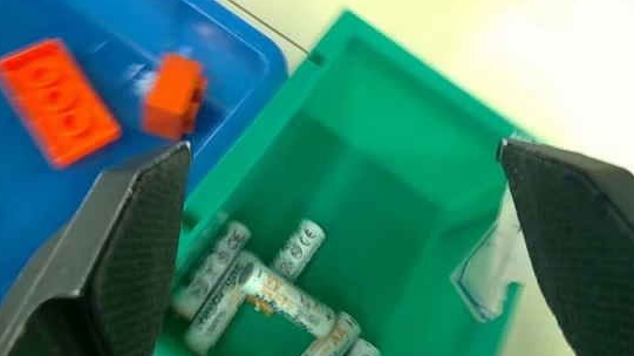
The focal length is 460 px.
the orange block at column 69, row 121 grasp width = 3cm
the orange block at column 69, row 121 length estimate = 6cm
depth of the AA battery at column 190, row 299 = 21cm
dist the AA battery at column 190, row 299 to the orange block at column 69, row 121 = 10cm
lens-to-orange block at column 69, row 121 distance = 22cm
